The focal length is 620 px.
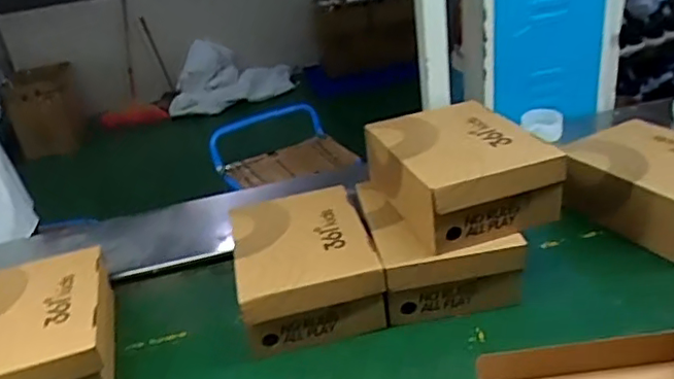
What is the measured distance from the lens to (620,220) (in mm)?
1074

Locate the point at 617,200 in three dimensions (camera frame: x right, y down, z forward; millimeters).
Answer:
(486, 19, 1076)

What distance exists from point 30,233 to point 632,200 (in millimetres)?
1209

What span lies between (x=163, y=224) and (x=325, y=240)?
1.528 feet

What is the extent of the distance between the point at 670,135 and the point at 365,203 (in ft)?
1.90

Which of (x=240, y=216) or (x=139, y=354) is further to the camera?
(x=240, y=216)

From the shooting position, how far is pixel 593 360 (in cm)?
65.0

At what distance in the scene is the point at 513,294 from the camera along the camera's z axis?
0.96 meters

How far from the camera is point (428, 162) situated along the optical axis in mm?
933

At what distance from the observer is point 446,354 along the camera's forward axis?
0.88 m

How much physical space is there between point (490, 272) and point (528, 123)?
57.5 cm

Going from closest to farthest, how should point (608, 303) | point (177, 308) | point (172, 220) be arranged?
point (608, 303)
point (177, 308)
point (172, 220)

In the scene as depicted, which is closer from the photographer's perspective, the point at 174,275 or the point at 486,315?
the point at 486,315

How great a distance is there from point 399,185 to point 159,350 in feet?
1.55

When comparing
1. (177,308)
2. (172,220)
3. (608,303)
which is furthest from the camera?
(172,220)

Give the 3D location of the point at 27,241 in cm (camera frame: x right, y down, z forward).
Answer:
(-66.8, 11.2, 132.2)

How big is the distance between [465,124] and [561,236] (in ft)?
0.86

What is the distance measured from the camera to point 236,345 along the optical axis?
968mm

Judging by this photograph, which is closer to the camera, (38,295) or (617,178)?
(38,295)

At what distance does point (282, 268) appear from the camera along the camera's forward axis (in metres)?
0.91

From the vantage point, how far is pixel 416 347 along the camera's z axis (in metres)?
0.90

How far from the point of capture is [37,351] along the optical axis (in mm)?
828

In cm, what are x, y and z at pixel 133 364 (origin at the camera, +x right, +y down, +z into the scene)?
(-31.6, 27.1, 95.2)
